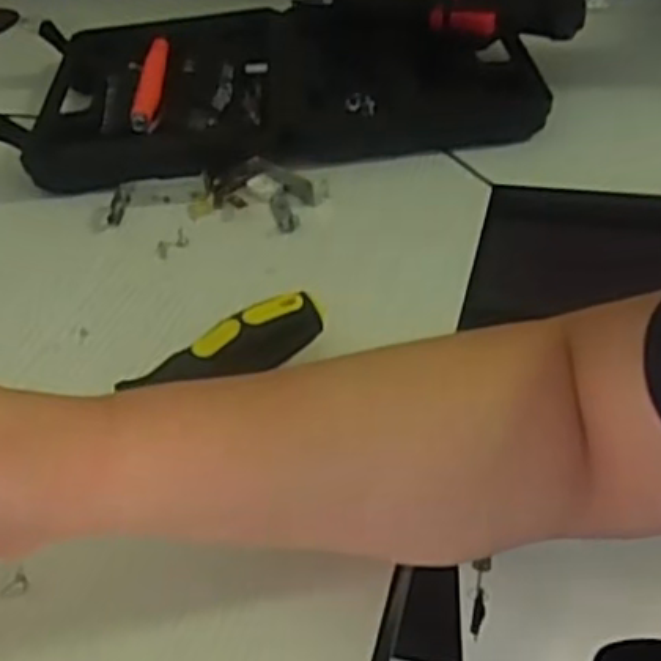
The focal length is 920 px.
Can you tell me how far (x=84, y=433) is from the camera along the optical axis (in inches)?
10.62

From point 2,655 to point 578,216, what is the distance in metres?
0.383

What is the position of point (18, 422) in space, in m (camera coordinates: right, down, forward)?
(-0.087, 0.025, 0.257)

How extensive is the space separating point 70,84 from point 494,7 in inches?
13.38

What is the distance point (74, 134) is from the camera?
1.943 ft

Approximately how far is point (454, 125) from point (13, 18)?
1.595 feet

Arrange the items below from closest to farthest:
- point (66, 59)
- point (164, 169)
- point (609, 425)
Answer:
point (609, 425)
point (164, 169)
point (66, 59)

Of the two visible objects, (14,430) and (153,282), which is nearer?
(14,430)

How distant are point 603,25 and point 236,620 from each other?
537 millimetres

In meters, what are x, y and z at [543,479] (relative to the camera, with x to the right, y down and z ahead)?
(0.078, 0.053, 0.345)

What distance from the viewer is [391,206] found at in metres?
0.542

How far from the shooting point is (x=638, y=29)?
67.8cm

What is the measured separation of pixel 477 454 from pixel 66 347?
239 millimetres

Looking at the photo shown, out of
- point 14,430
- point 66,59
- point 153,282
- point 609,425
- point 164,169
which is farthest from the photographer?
point 66,59

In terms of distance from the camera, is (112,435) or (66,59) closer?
(112,435)

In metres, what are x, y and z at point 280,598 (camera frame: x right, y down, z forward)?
(-0.018, 0.097, 0.350)

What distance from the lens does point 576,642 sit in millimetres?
895

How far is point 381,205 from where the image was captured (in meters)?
0.543

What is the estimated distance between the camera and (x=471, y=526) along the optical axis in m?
0.347

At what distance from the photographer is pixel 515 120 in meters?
0.563

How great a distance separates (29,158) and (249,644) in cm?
35.3

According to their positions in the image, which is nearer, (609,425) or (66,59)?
(609,425)

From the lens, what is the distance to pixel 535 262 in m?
0.576
